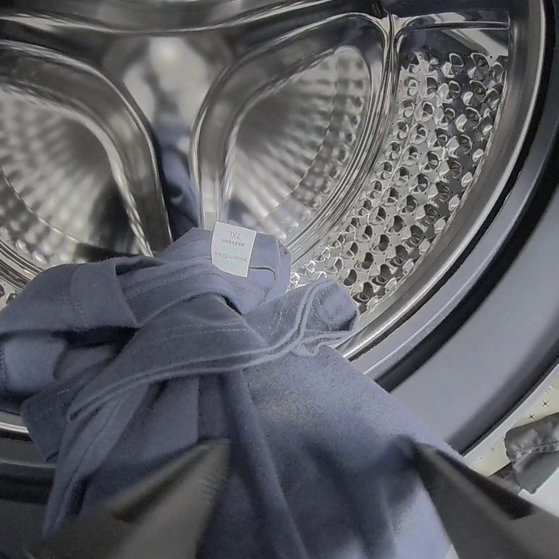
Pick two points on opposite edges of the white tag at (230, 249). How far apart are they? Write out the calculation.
Physical size ≈ 2.7 cm
Edge pixels: (211, 245), (251, 254)
Apparent size = √((251 - 211)² + (254 - 245)²) = 41 px
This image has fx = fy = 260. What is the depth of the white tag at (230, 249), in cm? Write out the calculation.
Distance from the camera = focal length · physical size / apparent size = 260 · 2.7 / 41 = 17.1 cm
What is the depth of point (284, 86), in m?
0.211
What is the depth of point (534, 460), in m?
0.366
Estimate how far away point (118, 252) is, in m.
0.222
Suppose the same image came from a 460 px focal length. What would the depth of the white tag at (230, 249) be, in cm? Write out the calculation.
Distance from the camera = focal length · physical size / apparent size = 460 · 2.7 / 41 = 30.3 cm
